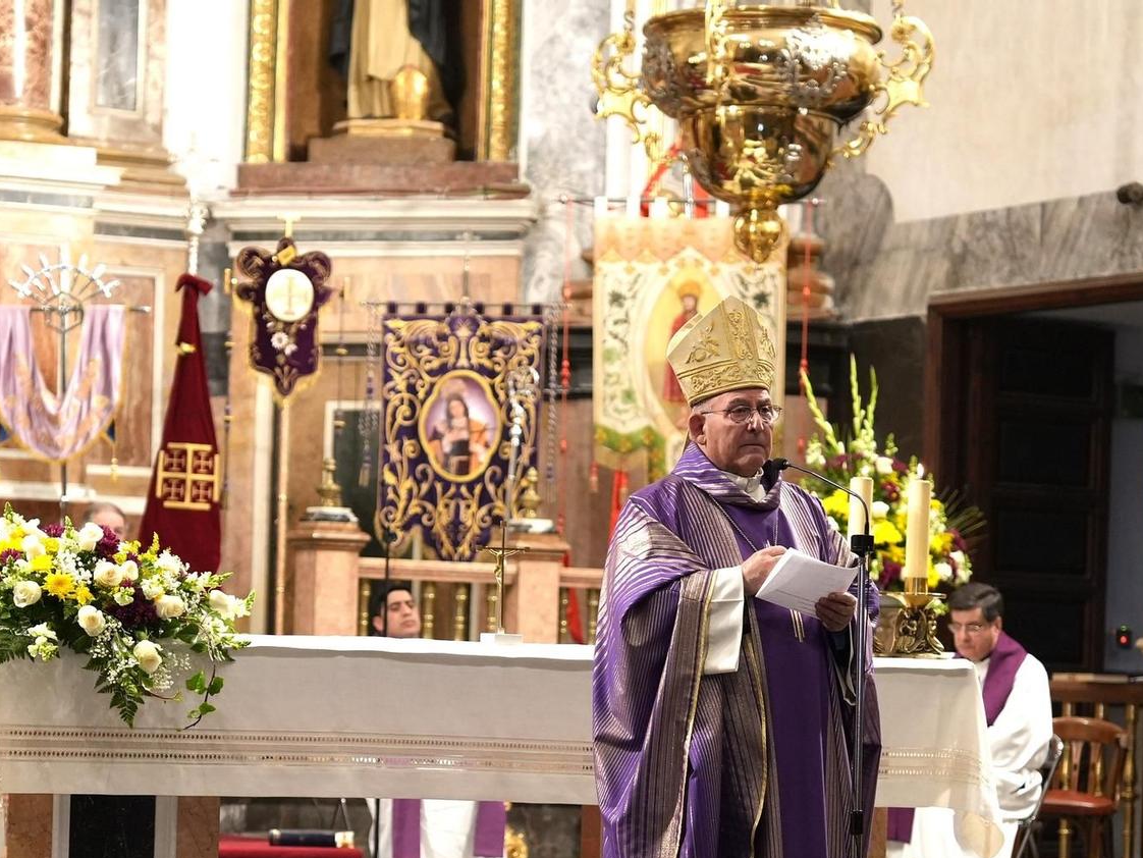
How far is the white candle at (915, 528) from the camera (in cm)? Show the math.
Edge pixels: (919, 463), (912, 593)
Real span ~ 36.8 cm
Apparent span = sqrt((919 - 912)**2 + (593 - 463)**2) = 130 px
Focal length ~ 2680 px
Distance from the camera = focal length * real span / apparent span = 2680 * 36.8 / 130 = 758.6 cm
